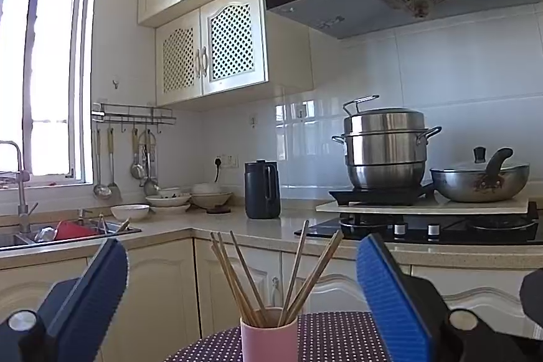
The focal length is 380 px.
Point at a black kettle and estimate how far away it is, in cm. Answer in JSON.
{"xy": [263, 189], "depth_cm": 152.1}
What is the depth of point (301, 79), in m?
1.665
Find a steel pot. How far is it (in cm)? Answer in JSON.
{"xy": [387, 147], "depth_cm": 111.7}
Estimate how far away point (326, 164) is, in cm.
171.2
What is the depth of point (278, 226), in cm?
133.5
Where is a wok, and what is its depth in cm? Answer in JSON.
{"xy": [481, 182], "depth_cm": 85.7}
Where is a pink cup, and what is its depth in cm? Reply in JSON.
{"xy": [270, 356], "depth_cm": 47.0}
